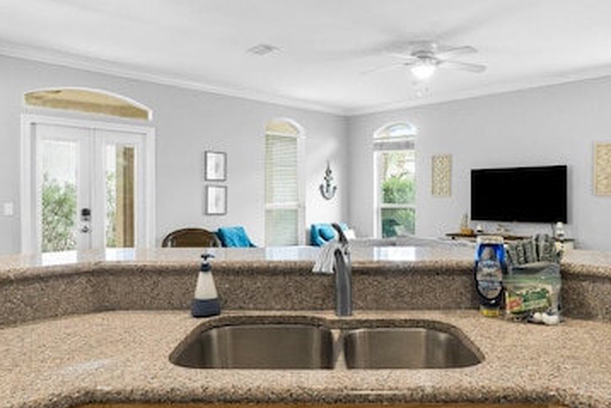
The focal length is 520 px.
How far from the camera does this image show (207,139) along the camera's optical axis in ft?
21.0

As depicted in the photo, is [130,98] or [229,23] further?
[130,98]

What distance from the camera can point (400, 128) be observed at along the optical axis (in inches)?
300

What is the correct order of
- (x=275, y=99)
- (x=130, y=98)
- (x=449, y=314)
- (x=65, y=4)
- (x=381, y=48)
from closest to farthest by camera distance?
(x=449, y=314) < (x=65, y=4) < (x=381, y=48) < (x=130, y=98) < (x=275, y=99)

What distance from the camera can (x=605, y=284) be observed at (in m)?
1.52

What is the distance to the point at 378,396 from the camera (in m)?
1.02

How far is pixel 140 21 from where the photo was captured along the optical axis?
416 cm

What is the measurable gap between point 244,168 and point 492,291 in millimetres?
5427

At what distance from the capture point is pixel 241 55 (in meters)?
5.12

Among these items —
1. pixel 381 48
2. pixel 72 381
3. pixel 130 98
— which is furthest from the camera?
pixel 130 98

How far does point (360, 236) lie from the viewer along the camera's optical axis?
7.97 metres

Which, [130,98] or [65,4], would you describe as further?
[130,98]

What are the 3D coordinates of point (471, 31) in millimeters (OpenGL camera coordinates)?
(1390, 1435, -4279)

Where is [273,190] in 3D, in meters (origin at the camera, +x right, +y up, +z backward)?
(-0.43, 0.19, -7.35)

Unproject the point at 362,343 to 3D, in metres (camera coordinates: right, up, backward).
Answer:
(0.18, -0.43, -1.59)

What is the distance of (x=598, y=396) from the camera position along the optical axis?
96 centimetres

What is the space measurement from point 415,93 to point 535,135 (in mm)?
1569

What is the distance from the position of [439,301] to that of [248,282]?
638 mm

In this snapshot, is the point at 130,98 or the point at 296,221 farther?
the point at 296,221

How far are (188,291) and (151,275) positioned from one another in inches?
5.4

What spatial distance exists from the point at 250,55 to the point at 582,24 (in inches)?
116

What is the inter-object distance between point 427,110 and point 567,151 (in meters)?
2.00

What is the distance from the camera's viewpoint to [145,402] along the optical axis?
106 cm
